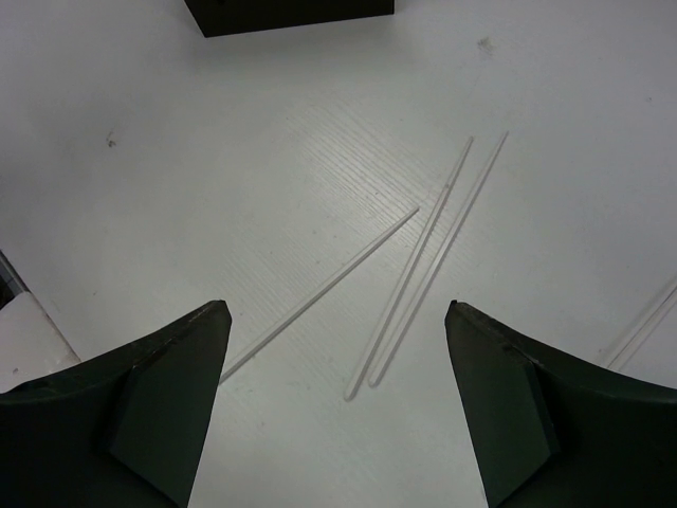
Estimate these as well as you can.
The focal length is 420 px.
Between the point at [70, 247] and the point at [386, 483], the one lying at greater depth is the point at [70, 247].
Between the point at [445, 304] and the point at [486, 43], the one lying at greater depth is the point at [486, 43].
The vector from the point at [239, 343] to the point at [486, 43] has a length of 33.5cm.
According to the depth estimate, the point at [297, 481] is 29.1cm from the camera.
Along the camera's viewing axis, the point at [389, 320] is 31.3cm out.
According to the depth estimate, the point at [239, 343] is 32.2cm from the camera.
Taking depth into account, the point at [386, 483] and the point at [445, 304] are 13.2cm apart.
